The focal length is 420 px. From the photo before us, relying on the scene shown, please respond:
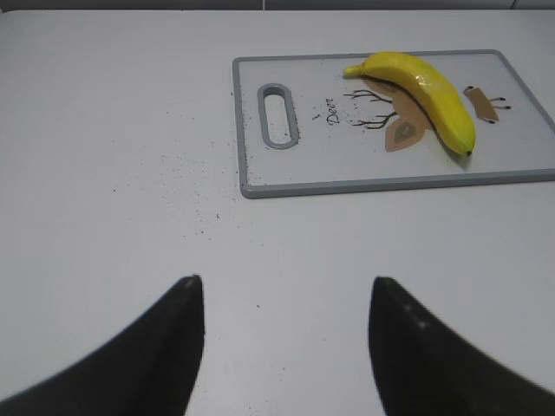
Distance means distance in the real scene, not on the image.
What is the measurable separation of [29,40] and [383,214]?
20.82 inches

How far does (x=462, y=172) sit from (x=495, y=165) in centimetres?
3.7

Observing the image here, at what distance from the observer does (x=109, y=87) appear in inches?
20.66

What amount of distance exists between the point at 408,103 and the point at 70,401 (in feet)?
1.614

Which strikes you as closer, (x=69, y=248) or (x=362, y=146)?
(x=69, y=248)

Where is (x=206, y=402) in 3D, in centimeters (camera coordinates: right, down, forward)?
(-5.2, 14.7, 30.5)

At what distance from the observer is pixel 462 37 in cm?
58.9

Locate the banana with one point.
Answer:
(430, 96)

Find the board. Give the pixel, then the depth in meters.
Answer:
(347, 170), 0.437 meters

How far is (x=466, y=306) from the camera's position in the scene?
349 millimetres

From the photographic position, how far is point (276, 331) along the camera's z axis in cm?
33.7

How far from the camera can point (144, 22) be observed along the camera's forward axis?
61.4 centimetres

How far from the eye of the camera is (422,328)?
3.51 inches

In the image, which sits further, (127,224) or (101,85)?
(101,85)

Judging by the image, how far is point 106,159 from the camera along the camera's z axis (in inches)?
17.69

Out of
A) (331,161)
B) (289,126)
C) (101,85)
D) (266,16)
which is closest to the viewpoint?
(331,161)

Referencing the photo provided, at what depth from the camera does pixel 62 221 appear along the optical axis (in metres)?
0.402

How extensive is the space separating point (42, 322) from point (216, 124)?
0.259 m

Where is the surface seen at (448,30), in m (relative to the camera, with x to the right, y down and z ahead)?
(0.236, -0.231, 0.600)
